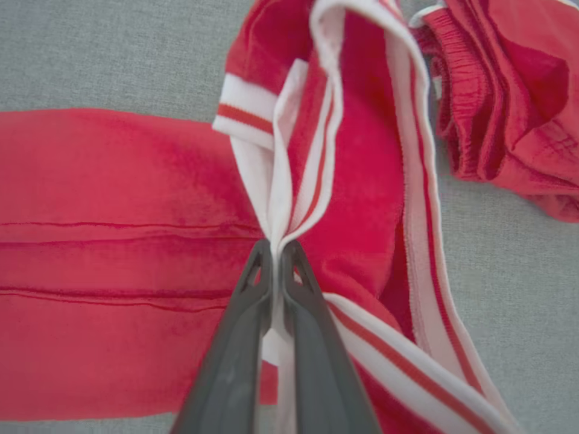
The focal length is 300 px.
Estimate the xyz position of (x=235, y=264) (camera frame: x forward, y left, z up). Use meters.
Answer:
(0.172, 0.031, -0.028)

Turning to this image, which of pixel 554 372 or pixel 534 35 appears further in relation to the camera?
pixel 554 372

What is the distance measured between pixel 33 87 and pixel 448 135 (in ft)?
0.82

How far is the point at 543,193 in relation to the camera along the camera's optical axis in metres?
0.17

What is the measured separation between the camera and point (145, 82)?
17.4 cm

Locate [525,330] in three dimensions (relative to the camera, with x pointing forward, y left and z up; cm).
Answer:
(20.5, -16.6, -8.0)

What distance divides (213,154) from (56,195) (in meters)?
0.09

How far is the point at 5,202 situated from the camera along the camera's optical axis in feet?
0.49

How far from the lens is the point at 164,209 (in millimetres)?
164

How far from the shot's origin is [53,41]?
0.556 feet

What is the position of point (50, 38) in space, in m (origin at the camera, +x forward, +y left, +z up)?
(0.169, 0.143, 0.107)

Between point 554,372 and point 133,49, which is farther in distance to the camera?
point 554,372

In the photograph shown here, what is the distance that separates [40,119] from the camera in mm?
154

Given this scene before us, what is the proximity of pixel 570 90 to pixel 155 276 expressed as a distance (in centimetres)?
22.9

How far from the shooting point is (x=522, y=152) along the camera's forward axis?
0.15 m

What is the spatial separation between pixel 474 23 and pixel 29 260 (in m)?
0.28

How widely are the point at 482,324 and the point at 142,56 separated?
27.9cm

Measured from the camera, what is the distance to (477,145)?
0.17 meters

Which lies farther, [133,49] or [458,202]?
[458,202]

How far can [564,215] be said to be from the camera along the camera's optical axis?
0.20 metres

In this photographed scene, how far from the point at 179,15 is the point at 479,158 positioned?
0.663 ft
